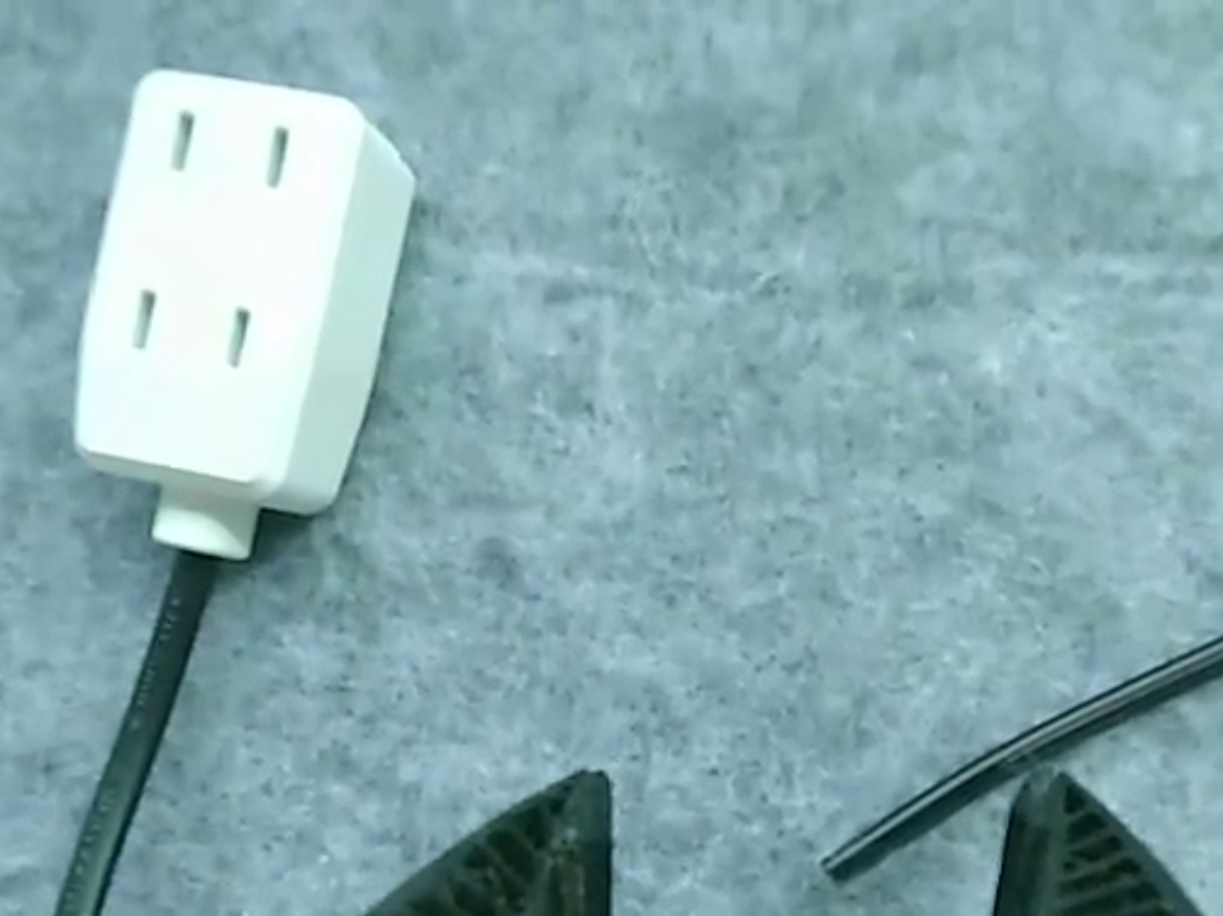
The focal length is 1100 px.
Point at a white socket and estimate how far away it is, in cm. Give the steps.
Location: (242, 278)
Endpoints: (183, 548), (286, 89)
Apparent span = √((286 − 183)² + (548 − 89)²) = 470 px
Actual span ≈ 5.8 cm
Distance from the camera = focal length × actual span / apparent span = 1100 × 5.8 / 470 = 13.6 cm
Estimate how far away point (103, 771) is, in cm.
13.9
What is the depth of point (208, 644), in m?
0.141
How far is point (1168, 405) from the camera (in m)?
0.131
